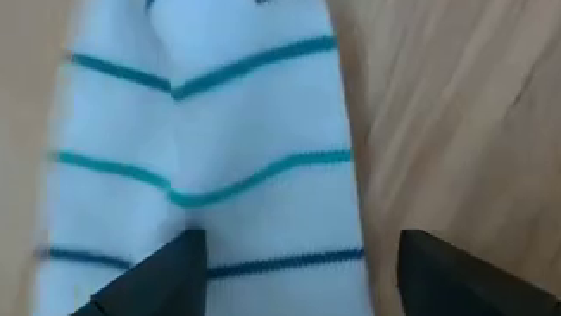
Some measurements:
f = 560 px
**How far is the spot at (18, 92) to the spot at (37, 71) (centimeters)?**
about 0.9 centimeters

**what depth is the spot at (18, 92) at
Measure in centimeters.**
about 15.3 centimeters

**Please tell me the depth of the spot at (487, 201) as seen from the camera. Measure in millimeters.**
about 122 millimeters

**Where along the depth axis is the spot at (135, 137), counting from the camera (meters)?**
about 0.119 meters

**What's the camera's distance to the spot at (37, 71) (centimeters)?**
about 15.1 centimeters

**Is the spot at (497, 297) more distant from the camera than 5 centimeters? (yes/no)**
yes

